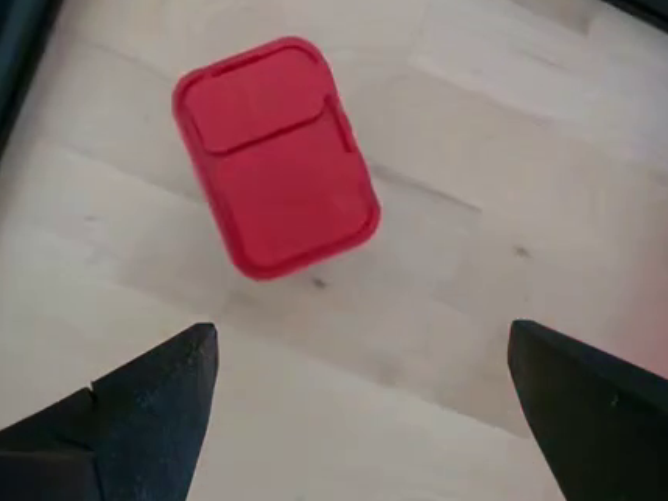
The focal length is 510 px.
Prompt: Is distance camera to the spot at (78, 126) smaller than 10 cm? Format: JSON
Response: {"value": false}

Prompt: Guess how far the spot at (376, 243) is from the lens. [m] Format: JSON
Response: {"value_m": 0.234}

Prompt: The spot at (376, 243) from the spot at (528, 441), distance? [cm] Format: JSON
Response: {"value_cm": 12.4}

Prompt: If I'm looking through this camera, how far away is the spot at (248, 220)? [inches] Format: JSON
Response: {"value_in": 5.8}

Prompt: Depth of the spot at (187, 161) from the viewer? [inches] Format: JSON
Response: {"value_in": 8.7}

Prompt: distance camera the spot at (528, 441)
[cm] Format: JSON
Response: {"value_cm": 25.0}

